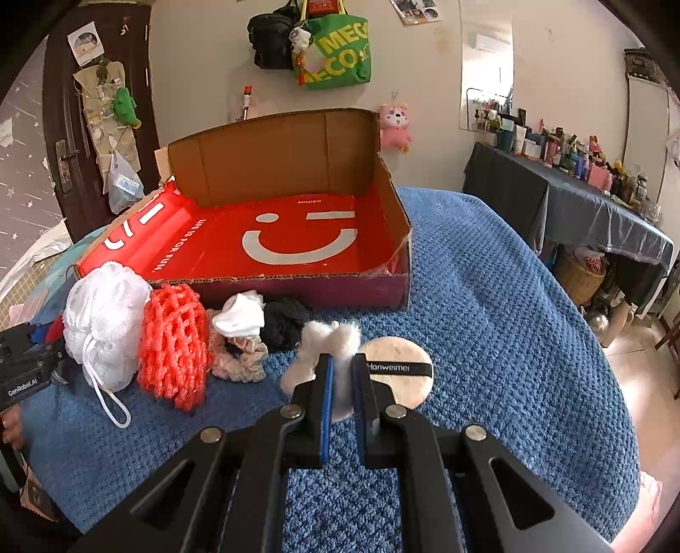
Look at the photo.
Operator: I'd like to know the distance between the surface at x=432, y=312 and the surface at x=469, y=97.
a) 1.304 m
b) 2.453 m
c) 0.693 m
Robot: a
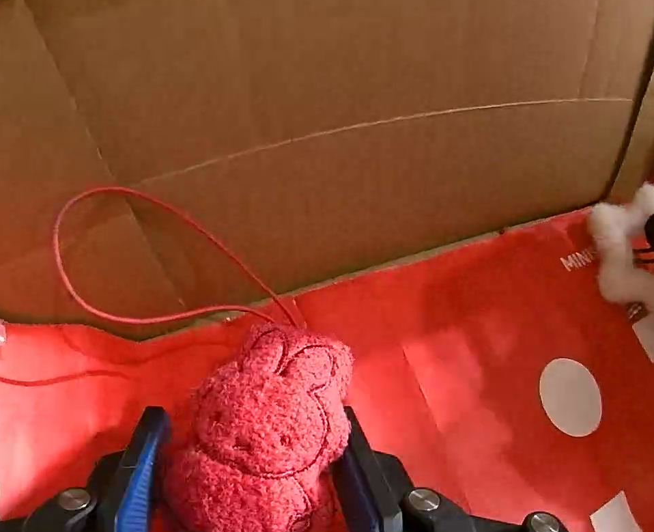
Operator: I'd like to know the distance between the surface at x=46, y=230 and the surface at x=103, y=400.
a) 0.058 m
b) 0.033 m
c) 0.103 m
d) 0.019 m
Robot: a
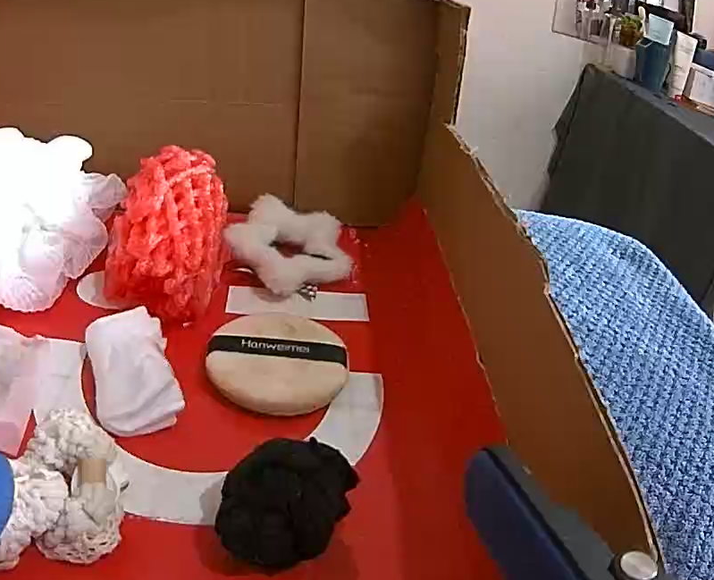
Operator: I'd like to know the distance between the surface at x=567, y=541 and the surface at x=415, y=101.
a) 0.235 m
b) 0.395 m
c) 0.140 m
Robot: a
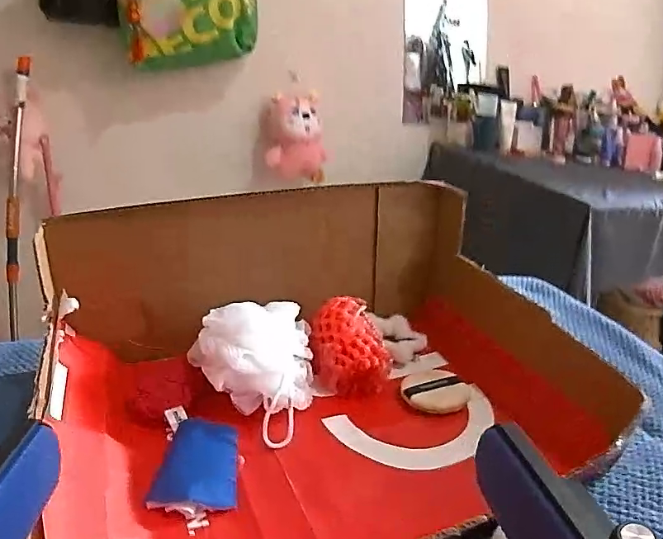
Operator: I'd like to know the distance between the surface at x=196, y=367 and the surface at x=206, y=65.
a) 0.599 m
b) 1.839 m
c) 1.049 m
Robot: c
